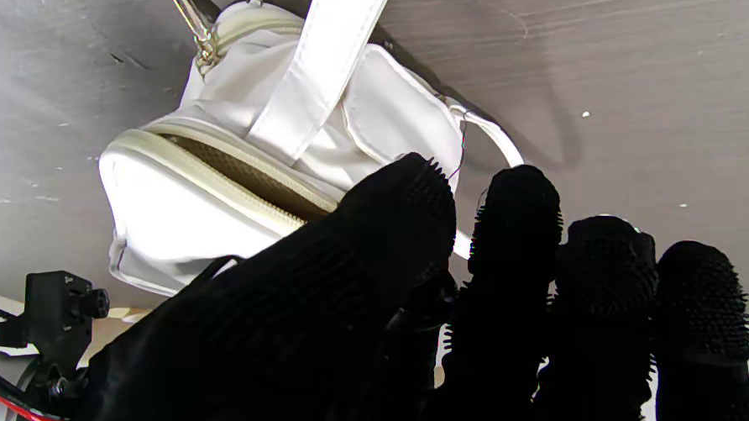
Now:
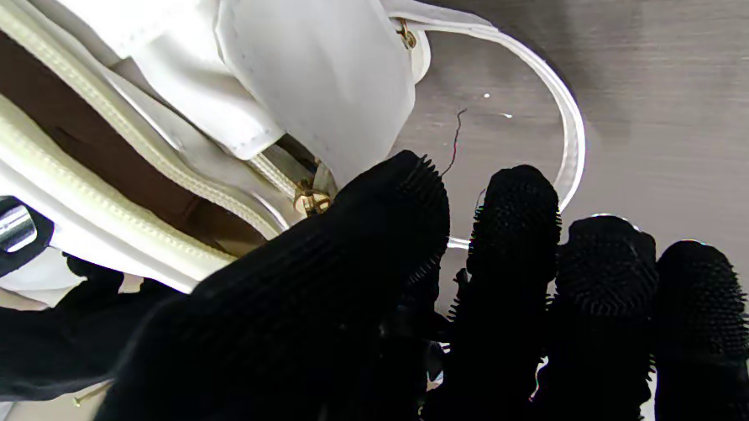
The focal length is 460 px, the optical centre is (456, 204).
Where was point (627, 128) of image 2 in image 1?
[498, 163]
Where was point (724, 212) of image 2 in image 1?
[569, 198]
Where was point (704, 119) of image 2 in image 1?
[536, 154]
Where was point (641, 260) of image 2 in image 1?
on the gripper
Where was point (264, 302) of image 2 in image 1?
on the gripper
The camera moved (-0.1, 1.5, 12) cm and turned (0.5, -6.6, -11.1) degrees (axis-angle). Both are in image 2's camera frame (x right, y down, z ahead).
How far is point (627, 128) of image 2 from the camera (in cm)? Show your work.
Same point in image 1: (498, 163)
Lens distortion: small
Corrected for the turn = (498, 163) rotated by (-0.5, 6.6, 11.1) degrees = (559, 180)
Parallax in x = 559 - 627 = -68 px
Pixels from centre = 559 - 456 = 103 px
Depth = (focal length · move right - pixels from centre · move ahead) / parallax = (460 · (-0.1) - 103 · 12) / (-68) = (-46 - 1236) / (-68) = -1282 / (-68) = 18.9 cm
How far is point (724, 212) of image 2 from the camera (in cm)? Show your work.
Same point in image 1: (569, 198)
Lens distortion: small
Corrected for the turn = (569, 198) rotated by (-0.5, 6.6, 11.1) degrees = (625, 230)
Parallax in x = 625 - 724 = -99 px
Pixels from centre = 625 - 456 = 169 px
Depth = (focal length · move right - pixels from centre · move ahead) / parallax = (460 · (-0.1) - 169 · 12) / (-99) = (-46 - 2028) / (-99) = -2074 / (-99) = 20.9 cm
